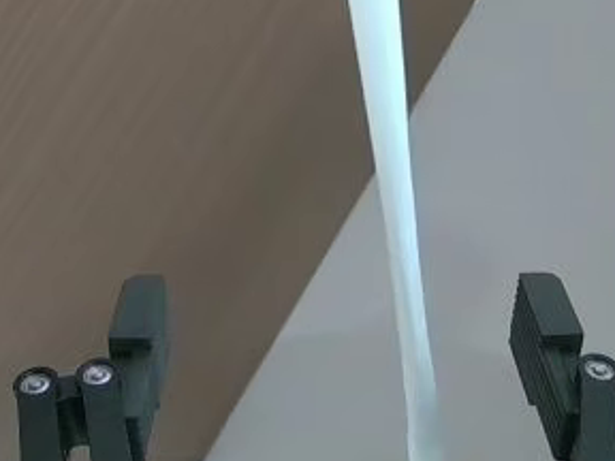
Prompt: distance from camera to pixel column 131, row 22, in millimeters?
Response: 465 millimeters

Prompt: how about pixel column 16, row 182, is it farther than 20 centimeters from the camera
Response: Yes

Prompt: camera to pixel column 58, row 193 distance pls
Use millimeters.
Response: 496 millimeters

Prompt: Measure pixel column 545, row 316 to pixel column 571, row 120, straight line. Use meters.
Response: 0.642 meters

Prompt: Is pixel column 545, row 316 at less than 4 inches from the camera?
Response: No

